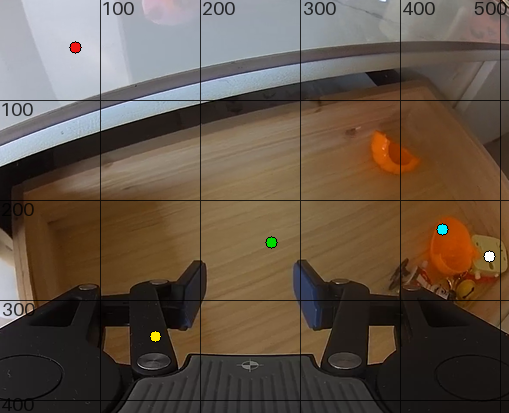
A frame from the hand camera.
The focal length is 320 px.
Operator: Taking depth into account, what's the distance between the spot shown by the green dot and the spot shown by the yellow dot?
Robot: Best guess: 18.8 centimeters.
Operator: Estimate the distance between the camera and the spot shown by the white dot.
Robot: Roughly 23.3 centimeters from the viewpoint.
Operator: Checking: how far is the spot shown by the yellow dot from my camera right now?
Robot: 7.1 centimeters, roughly.
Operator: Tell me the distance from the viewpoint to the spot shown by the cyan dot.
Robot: The camera is 25.4 centimeters from the spot shown by the cyan dot.
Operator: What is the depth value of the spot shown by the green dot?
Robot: The camera is 25.5 centimeters from the spot shown by the green dot.
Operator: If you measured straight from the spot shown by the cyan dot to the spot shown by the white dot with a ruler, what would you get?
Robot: Straight line: 5.4 centimeters.
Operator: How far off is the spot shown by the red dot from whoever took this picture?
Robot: About 11.7 centimeters.
